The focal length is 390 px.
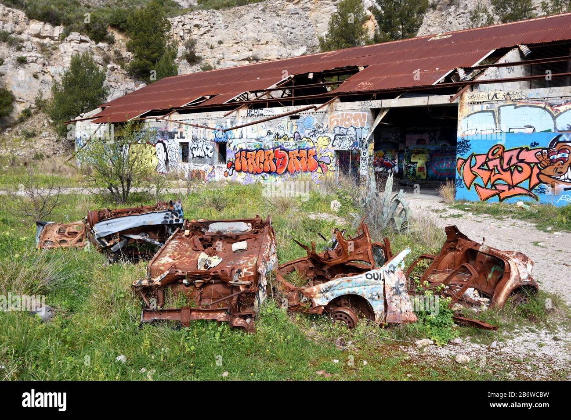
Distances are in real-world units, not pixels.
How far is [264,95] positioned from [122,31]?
97.6 ft

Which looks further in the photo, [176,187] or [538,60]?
[176,187]

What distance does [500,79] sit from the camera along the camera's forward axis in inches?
528

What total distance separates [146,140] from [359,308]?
11.3m

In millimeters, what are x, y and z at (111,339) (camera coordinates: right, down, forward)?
(-1877, 1402, 4180)

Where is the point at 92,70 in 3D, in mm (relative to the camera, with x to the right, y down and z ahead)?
(-16431, -11851, 33000)

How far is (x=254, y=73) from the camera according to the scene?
24812mm

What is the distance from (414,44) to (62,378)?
72.5 ft

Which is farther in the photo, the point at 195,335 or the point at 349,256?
the point at 349,256

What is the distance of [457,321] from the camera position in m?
4.72

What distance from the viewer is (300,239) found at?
8.10m

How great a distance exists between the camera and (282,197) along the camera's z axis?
477 inches

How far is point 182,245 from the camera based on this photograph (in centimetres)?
566

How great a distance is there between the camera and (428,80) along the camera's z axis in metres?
15.1

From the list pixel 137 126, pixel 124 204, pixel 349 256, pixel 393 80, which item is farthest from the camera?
pixel 137 126

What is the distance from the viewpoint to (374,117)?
16766mm

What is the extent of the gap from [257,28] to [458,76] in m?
34.7

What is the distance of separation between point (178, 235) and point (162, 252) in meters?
0.67

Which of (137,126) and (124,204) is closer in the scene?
(124,204)

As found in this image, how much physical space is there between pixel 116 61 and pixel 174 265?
42101 millimetres

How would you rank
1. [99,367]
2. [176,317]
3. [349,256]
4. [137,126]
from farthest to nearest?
1. [137,126]
2. [349,256]
3. [176,317]
4. [99,367]

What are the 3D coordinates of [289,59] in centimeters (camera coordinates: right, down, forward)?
(25, -988, 2550)

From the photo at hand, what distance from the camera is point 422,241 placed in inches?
305
